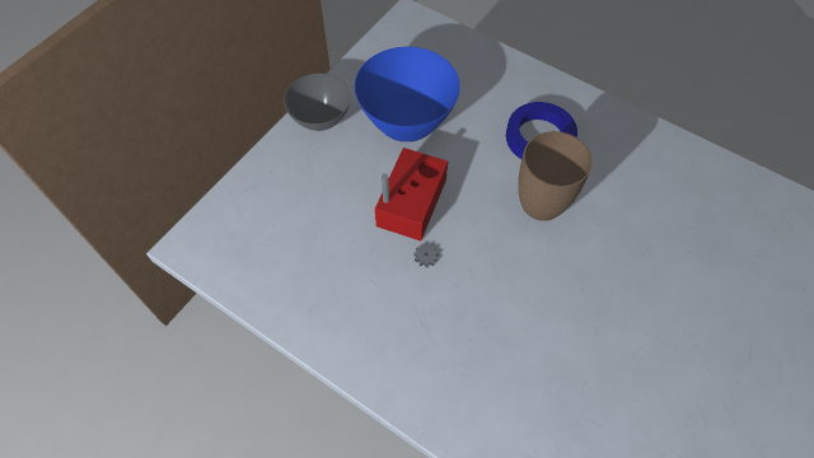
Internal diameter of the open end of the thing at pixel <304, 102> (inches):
4.2 inches
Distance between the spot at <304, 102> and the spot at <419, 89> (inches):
7.8 inches
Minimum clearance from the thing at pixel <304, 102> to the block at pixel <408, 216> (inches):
4.7 inches
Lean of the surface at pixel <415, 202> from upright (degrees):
90°
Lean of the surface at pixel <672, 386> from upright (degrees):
90°
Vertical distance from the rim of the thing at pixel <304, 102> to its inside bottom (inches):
1.9 inches
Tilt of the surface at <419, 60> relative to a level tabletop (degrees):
71°
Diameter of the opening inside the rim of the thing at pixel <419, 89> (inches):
6.5 inches
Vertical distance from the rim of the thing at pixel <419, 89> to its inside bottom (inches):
3.1 inches
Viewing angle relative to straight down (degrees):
30°
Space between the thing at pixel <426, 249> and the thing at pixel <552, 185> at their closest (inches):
5.8 inches
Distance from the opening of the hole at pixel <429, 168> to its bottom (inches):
0.7 inches
